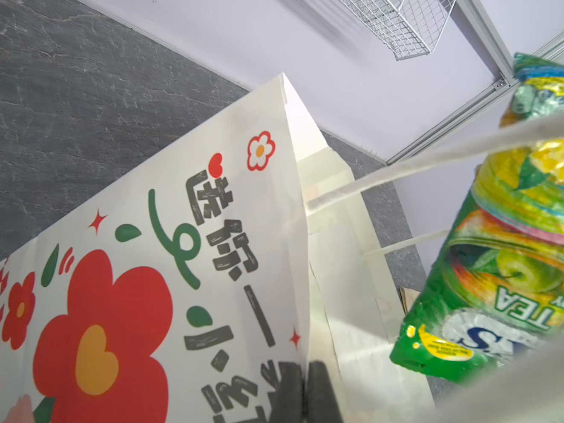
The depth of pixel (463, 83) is 29.8 inches.
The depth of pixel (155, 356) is 5.3 inches.
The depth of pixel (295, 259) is 4.4 inches.
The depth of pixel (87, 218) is 7.4 inches.
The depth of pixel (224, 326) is 4.7 inches.
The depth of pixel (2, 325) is 9.1 inches.
